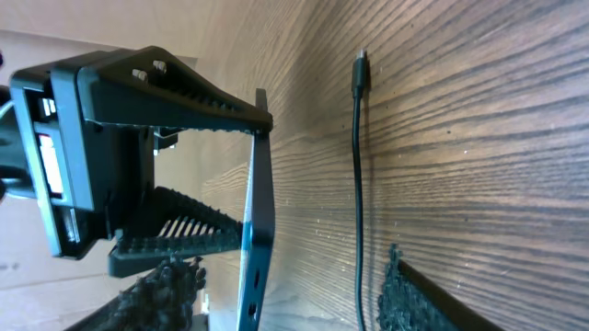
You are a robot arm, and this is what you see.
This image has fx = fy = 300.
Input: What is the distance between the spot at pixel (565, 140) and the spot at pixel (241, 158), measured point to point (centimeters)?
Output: Roughly 41.7 cm.
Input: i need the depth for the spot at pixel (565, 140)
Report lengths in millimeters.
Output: Roughly 106 mm.
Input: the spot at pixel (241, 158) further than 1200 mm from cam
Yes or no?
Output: No.
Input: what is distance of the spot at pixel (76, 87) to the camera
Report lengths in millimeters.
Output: Roughly 114 mm.
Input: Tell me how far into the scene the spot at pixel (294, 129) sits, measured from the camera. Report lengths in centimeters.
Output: Roughly 30.4 cm.
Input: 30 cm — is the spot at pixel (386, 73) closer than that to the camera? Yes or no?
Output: Yes.
